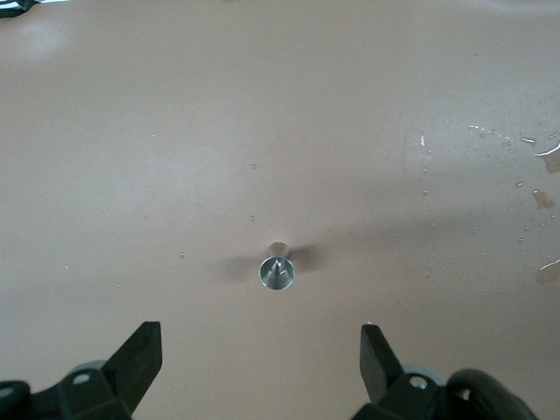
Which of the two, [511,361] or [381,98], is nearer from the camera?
[381,98]

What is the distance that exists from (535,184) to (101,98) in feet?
2.409

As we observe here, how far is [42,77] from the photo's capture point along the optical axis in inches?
21.82

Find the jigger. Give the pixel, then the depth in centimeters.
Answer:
(276, 271), 47.7 centimeters

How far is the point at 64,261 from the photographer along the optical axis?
1.920ft

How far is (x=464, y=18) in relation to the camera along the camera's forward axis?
533 millimetres

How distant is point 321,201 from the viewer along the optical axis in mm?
567

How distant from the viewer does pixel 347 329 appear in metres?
0.589

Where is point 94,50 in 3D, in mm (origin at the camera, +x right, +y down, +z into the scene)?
(-306, -267, 548)

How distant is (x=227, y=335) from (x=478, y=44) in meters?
0.637

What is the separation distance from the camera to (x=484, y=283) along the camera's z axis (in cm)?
57.6

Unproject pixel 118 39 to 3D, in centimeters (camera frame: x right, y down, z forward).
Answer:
(-26.6, -28.3, 54.6)

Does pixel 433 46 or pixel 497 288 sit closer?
pixel 433 46

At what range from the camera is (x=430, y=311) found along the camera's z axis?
583 mm

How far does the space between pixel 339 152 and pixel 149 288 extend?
0.400 metres

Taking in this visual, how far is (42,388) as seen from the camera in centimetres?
61.0

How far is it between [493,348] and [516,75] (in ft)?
1.511

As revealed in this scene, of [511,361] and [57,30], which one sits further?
[511,361]
